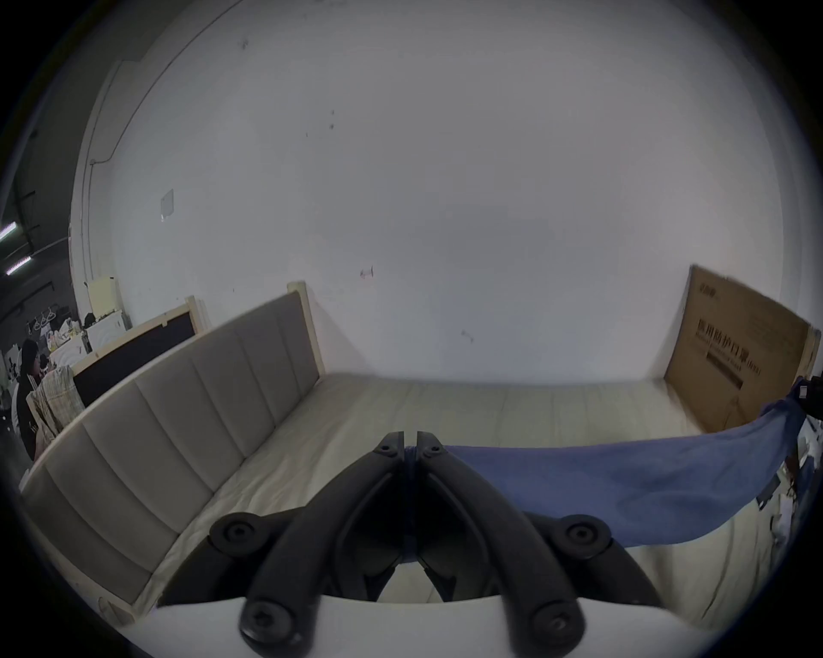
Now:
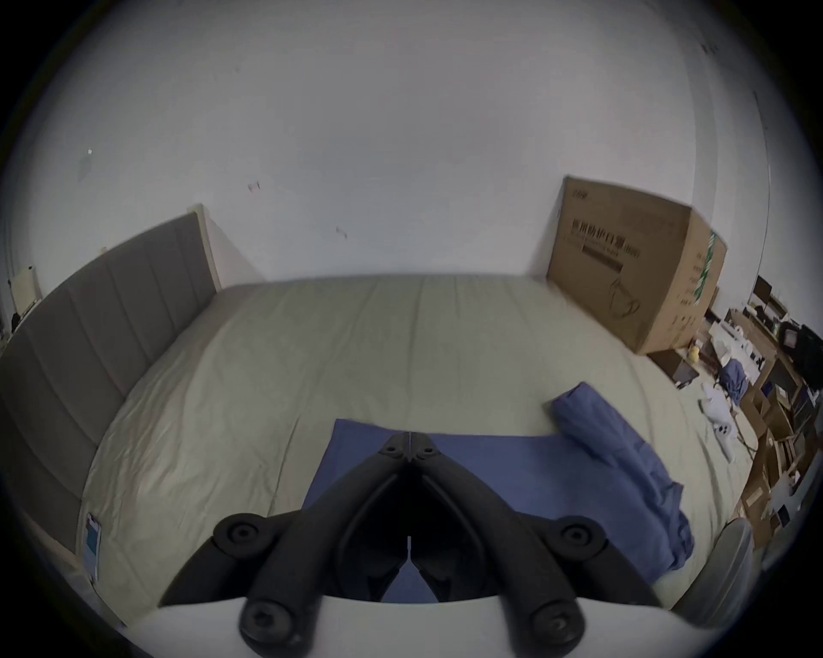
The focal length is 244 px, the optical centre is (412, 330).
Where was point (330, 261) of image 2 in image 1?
[450, 363]
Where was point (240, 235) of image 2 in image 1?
[349, 323]
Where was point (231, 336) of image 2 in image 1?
[342, 455]
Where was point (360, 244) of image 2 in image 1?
[485, 350]
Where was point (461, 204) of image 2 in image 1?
[596, 308]
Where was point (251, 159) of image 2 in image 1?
[362, 241]
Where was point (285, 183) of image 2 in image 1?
[403, 274]
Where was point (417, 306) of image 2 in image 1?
[550, 439]
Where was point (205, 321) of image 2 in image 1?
[307, 419]
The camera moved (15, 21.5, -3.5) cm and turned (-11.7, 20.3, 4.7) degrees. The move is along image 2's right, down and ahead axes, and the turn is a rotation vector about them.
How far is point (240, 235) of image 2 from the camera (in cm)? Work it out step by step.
Match in image 1: (349, 323)
Lens distortion: too large to triangulate
Depth by eye ≈ 76.5 cm
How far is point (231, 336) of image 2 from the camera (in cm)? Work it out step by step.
Match in image 1: (342, 455)
Lens distortion: too large to triangulate
Depth by eye ≈ 55.5 cm
